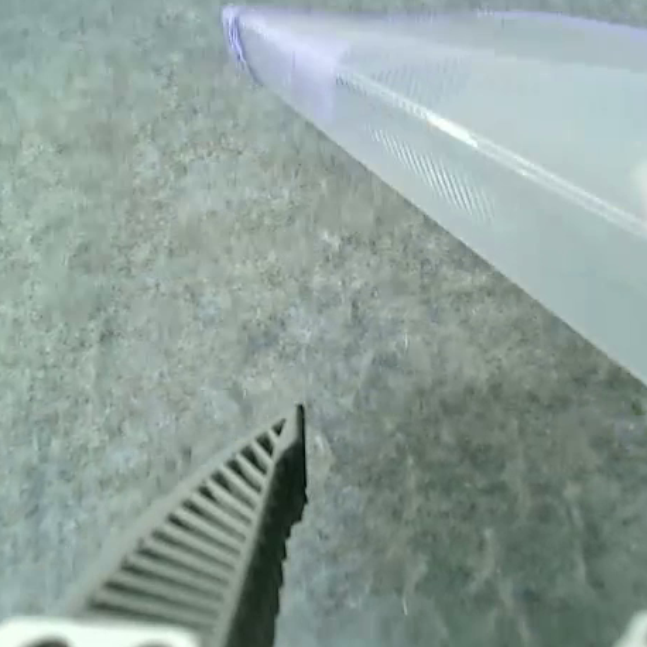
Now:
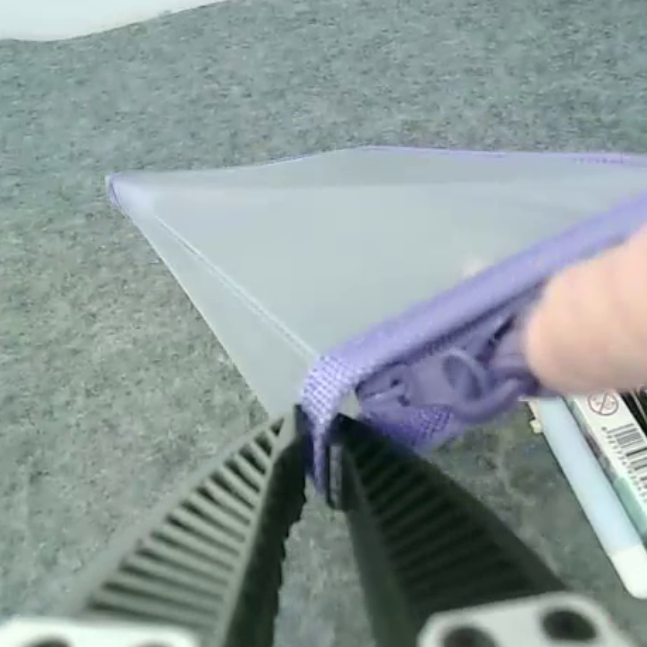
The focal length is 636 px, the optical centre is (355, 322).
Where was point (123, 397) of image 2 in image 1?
[210, 264]
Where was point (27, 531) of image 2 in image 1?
[93, 394]
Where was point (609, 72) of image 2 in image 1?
out of view
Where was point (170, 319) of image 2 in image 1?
[270, 183]
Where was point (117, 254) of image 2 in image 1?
[217, 102]
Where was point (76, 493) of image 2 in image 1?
[149, 362]
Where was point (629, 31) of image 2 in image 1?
out of view
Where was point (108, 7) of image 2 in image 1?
out of view
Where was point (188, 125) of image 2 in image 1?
out of view
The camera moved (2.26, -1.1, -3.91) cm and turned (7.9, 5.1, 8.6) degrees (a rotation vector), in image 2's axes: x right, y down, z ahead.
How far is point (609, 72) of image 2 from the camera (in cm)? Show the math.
In image 1: out of view, so can't triangulate
Depth by eye ≈ 35.5 cm
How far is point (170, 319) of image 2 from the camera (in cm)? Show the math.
In image 1: (270, 183)
Lens distortion: small
With the camera's turn undone = (270, 183) rotated by (-7.9, -5.1, -8.6) degrees = (200, 289)
Parallax in x = 200 − 170 = 30 px
Pixels from centre = 200 − 355 = -155 px
Depth = (focal length × move right − pixels from centre × move ahead) ÷ parallax = (636 × 2.26 − (-155) × (-3.91)) ÷ 30 = (1437.36 − 606.05) ÷ 30 = 831.31 ÷ 30 = 27.7 cm
